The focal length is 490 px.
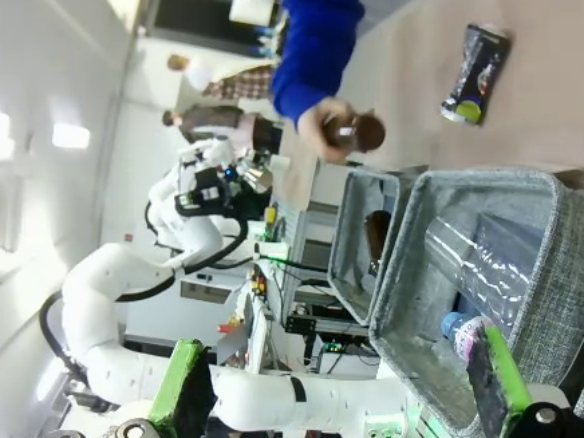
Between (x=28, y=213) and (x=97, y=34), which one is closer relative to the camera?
(x=28, y=213)

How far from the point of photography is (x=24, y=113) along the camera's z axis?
2891 mm

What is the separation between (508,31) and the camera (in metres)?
0.56

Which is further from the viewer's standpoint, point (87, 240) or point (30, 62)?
point (87, 240)

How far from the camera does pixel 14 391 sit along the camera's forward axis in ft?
9.51

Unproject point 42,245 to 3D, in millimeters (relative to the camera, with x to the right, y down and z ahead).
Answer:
(-1898, 193, 3370)

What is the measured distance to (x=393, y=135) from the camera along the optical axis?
920 mm

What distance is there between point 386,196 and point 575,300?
576mm

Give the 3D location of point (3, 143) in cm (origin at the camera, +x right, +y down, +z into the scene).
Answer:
(-180.3, -47.0, 265.3)

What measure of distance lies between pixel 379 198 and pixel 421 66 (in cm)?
25.9

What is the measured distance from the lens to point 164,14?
534.8cm

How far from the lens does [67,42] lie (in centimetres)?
340.7

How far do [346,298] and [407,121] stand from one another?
13.33 inches

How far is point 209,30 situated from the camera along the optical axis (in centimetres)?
543.1

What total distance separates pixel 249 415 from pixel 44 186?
3.13 metres

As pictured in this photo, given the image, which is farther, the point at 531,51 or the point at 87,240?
the point at 87,240

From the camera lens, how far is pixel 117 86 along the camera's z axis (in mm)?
4783

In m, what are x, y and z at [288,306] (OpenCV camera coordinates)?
(-0.018, 0.410, 2.277)

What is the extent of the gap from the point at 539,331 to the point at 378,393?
2.274ft

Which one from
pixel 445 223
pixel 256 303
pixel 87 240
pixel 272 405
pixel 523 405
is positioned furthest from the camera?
pixel 87 240

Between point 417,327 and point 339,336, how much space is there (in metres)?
1.79

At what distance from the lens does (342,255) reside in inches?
36.96

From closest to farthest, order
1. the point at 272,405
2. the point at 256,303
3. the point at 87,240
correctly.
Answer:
the point at 272,405 < the point at 256,303 < the point at 87,240
